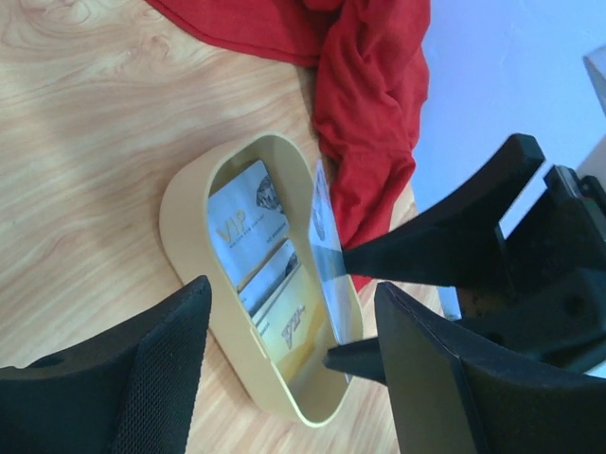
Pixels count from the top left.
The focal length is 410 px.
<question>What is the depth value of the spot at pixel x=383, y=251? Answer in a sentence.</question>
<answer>The camera is 8.9 inches from the spot at pixel x=383, y=251.</answer>
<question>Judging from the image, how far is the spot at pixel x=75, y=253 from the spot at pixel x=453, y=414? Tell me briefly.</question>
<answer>Approximately 6.7 inches.</answer>
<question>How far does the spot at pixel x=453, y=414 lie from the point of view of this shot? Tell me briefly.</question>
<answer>Approximately 3.0 inches.</answer>
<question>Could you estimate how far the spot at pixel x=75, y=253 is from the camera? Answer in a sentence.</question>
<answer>It's about 7.2 inches away.</answer>
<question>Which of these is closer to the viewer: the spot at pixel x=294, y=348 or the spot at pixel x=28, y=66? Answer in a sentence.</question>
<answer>The spot at pixel x=28, y=66 sits closer.</answer>
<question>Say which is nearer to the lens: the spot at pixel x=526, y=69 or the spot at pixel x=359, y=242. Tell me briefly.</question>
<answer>The spot at pixel x=359, y=242, by the look of it.</answer>
